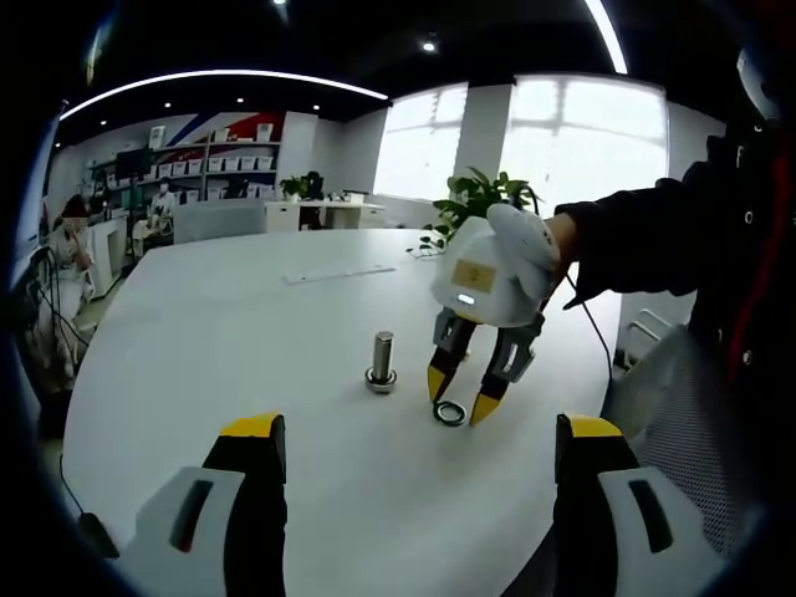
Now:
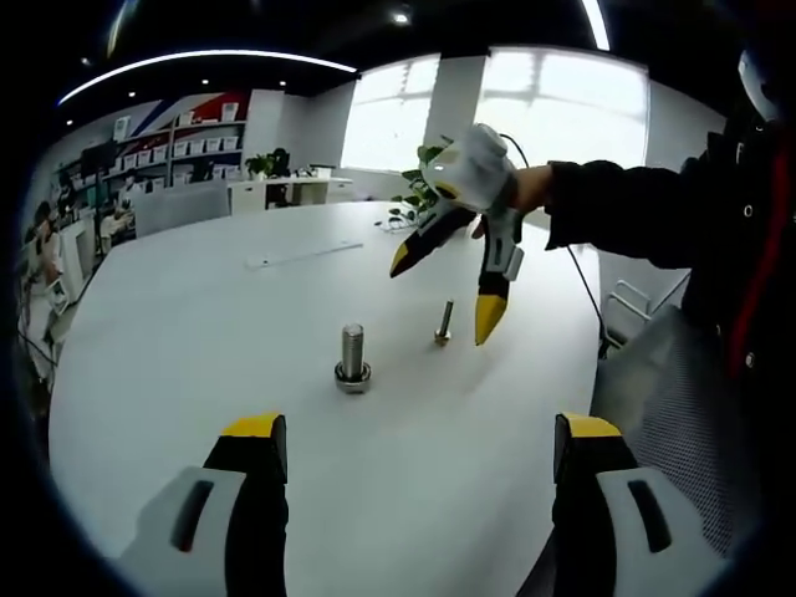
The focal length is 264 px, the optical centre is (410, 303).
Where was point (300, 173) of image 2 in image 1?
[333, 197]
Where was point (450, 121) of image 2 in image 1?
[480, 151]
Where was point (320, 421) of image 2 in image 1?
[348, 416]
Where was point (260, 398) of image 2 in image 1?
[293, 393]
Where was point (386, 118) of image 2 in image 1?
[417, 147]
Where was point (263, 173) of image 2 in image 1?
[297, 195]
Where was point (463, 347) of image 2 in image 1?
[484, 361]
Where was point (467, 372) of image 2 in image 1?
hidden
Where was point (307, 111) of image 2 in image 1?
[341, 136]
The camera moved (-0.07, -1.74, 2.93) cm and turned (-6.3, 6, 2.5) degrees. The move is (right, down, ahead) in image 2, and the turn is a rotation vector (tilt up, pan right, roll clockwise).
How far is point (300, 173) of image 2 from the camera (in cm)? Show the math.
Same point in image 1: (333, 197)
Lens distortion: too large to triangulate
Depth: about 304.4 cm
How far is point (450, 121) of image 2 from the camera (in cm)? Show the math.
Same point in image 1: (480, 151)
Lens distortion: too large to triangulate
Depth: about 242.7 cm
